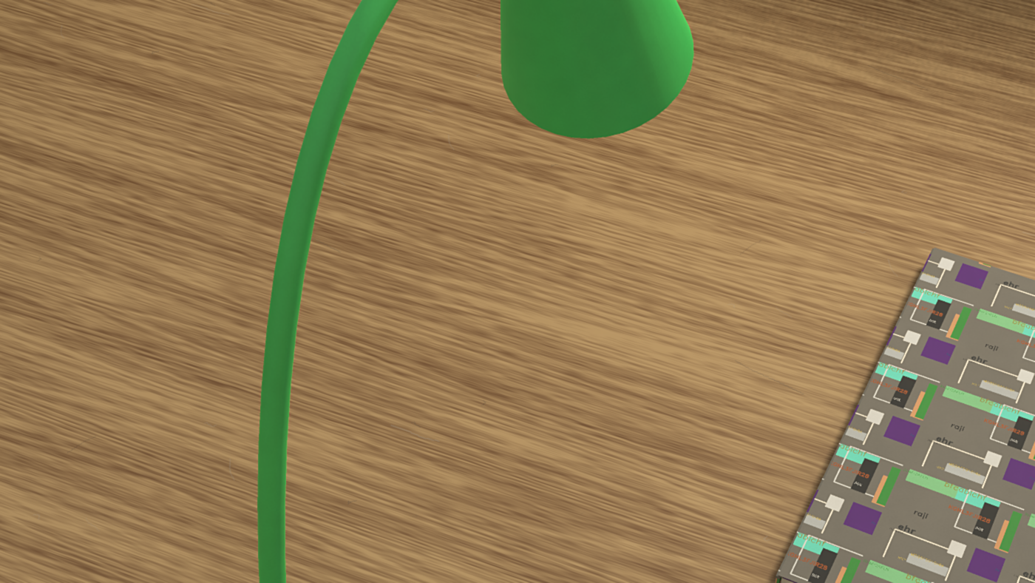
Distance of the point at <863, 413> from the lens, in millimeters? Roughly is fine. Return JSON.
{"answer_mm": 926}
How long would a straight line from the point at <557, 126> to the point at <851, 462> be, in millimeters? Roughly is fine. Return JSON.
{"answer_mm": 314}
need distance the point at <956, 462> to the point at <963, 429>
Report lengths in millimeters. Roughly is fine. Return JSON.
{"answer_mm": 22}
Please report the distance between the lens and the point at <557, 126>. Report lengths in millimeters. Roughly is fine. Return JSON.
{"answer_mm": 669}
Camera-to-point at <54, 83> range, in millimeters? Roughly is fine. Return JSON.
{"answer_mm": 1121}
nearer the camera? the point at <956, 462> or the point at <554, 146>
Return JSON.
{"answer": "point at <956, 462>"}
